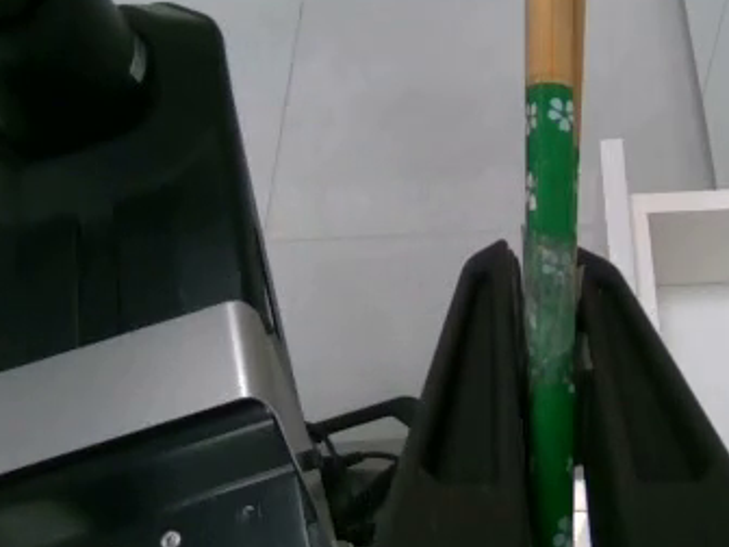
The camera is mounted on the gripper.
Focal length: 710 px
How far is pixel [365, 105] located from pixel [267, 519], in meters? 1.10
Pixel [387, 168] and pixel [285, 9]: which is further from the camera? pixel [285, 9]
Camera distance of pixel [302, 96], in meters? 1.40
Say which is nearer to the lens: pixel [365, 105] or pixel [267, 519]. pixel [267, 519]
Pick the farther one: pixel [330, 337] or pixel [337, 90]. pixel [337, 90]
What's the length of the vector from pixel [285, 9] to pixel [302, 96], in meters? 0.25
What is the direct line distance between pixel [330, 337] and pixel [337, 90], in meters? 0.50
